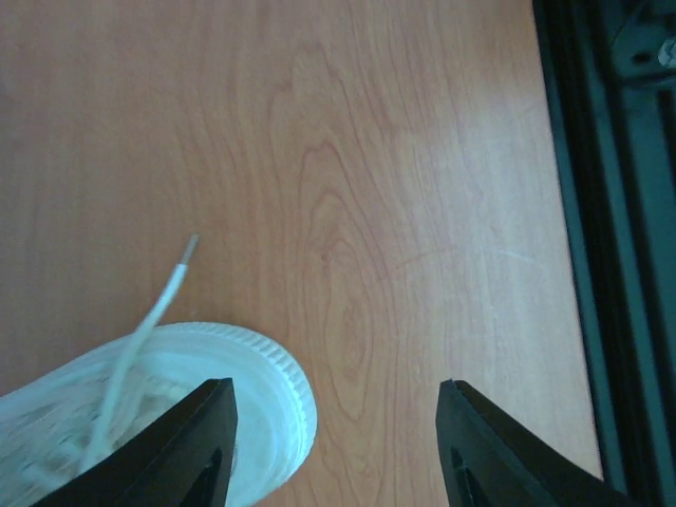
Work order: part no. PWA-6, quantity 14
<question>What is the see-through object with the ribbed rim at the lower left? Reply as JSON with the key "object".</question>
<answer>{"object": "clear plastic cup-like container"}</answer>
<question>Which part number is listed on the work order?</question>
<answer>Part no. PWA-6</answer>
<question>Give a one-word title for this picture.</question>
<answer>Tabletop</answer>
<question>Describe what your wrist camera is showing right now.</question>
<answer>I'm looking down at a wood-grain surface, with my two dark gripper fingers at the bottom of the view. At the lower left is a clear, ribbed plastic container with a thin white stick-like item in it, its grey tip pointing up past the rim. A dark greenish-black grooved object runs down the right side.</answer>
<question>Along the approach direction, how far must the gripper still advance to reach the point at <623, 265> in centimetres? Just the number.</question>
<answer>14</answer>
